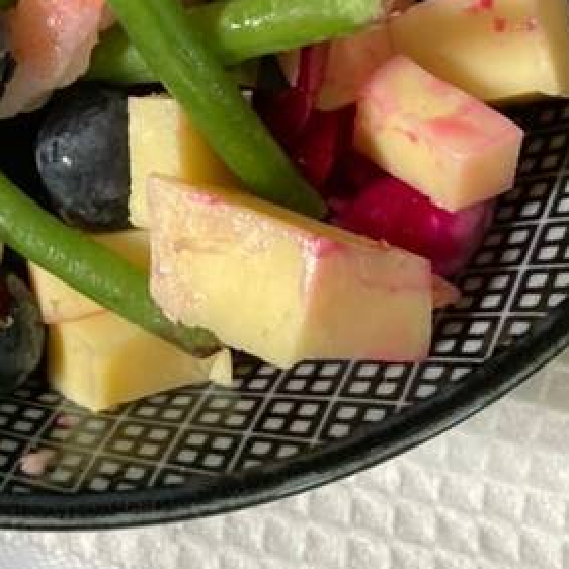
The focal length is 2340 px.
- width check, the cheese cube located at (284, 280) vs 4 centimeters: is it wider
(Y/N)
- N.
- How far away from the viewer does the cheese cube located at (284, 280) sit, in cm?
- Roughly 24.9 centimeters.
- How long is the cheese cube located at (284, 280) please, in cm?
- Roughly 3.2 centimeters.
